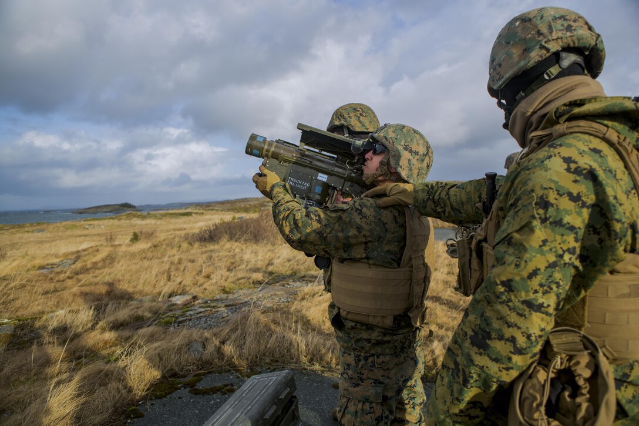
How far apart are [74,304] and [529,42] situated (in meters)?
7.34

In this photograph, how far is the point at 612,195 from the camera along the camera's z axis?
112 cm

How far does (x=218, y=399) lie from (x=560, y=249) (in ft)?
10.3

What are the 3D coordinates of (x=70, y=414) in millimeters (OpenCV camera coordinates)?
(-1938, 1569, 2844)

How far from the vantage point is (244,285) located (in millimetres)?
8031

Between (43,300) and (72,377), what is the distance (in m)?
3.97

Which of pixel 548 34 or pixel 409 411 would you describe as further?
pixel 409 411

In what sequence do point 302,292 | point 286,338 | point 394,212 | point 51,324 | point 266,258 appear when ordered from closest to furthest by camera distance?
point 394,212, point 286,338, point 51,324, point 302,292, point 266,258

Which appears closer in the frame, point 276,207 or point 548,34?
point 548,34

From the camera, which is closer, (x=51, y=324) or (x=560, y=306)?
(x=560, y=306)

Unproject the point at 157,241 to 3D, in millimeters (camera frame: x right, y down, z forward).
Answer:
(-6339, 1123, 14250)

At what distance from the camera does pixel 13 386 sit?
3.31 metres

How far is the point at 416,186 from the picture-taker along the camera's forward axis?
7.22 feet

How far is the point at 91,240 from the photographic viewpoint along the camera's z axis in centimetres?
1806

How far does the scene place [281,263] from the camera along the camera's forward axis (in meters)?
9.86

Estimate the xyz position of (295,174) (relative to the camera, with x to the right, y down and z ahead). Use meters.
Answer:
(-0.24, -0.38, 3.62)

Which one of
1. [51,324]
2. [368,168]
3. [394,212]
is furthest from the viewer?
[51,324]

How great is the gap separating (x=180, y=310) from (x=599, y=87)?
6367mm

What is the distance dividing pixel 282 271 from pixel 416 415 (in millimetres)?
6788

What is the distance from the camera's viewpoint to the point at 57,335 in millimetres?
4727

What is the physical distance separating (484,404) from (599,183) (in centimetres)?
84

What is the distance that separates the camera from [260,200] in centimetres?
6694

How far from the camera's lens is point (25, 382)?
341 cm
